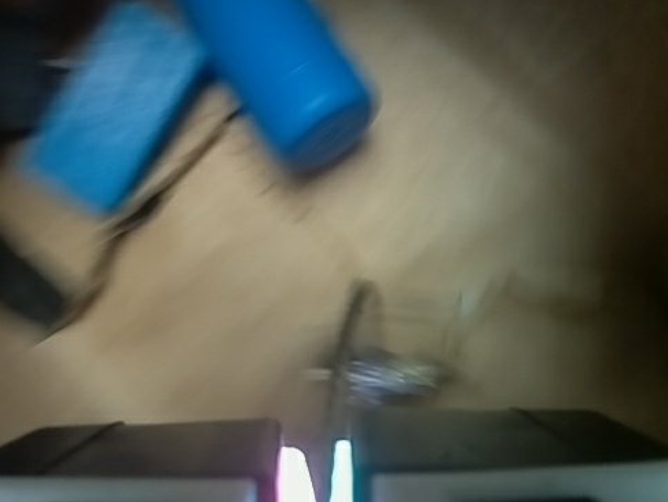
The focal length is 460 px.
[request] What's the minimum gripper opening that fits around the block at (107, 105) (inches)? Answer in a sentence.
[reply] To grasp the block at (107, 105), the gripper must open about 1.3 inches.
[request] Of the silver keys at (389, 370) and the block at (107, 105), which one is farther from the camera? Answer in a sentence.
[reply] Looking at the block at (107, 105) and the silver keys at (389, 370), the one further back is the silver keys.
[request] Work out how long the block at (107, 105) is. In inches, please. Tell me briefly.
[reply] Tip to tip, the block at (107, 105) measures about 2.4 inches.
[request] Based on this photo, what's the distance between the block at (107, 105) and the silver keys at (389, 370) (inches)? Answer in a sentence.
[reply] In the real scene, the block at (107, 105) and the silver keys at (389, 370) are separated by 4.8 inches, point to point.
